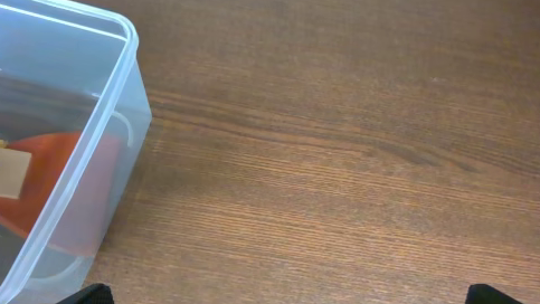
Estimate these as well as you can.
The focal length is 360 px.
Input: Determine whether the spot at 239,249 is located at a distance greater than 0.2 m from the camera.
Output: yes
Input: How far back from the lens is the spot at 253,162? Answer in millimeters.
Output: 311 mm
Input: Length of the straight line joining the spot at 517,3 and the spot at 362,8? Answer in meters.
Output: 0.197 m
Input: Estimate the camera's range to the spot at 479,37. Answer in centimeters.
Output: 39.8 cm
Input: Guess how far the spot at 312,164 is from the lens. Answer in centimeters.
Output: 31.4 cm
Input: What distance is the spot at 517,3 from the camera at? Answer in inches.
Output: 16.9 in
